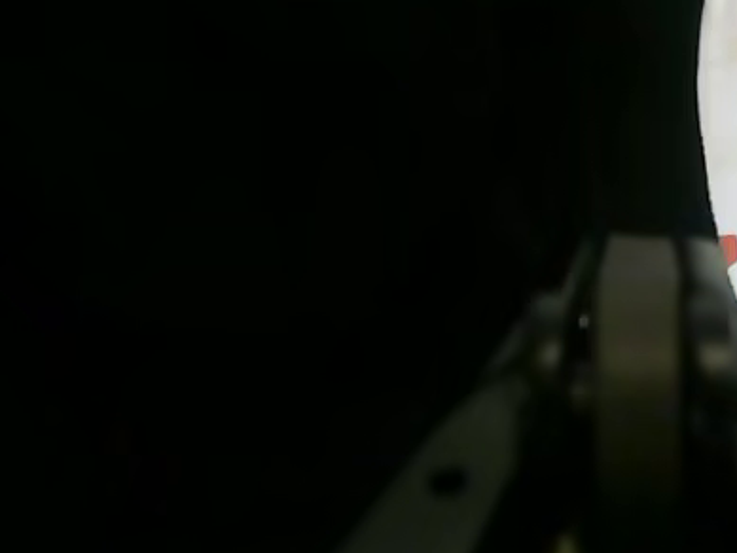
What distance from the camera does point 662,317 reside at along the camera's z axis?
9.7 centimetres

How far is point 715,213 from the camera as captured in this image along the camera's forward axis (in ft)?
0.563

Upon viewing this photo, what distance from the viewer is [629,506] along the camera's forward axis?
8.9cm

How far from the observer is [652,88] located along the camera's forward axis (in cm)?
16.7

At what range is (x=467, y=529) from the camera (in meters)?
0.078
